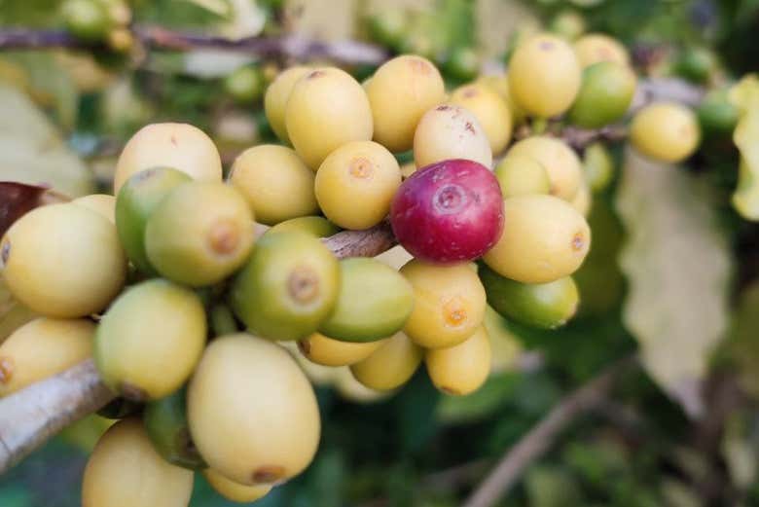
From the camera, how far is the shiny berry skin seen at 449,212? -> 13.1 centimeters
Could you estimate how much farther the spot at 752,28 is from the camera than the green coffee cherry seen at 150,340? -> 17.7 centimeters
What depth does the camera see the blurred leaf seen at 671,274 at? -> 24.4 centimeters
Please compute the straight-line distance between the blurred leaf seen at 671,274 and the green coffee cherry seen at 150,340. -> 15.6 centimeters
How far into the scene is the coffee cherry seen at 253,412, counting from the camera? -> 11.8 centimeters
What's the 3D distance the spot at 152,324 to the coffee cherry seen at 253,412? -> 1.5 centimeters
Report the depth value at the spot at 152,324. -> 11.8 centimeters
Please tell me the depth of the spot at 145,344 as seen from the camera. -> 11.8 centimeters
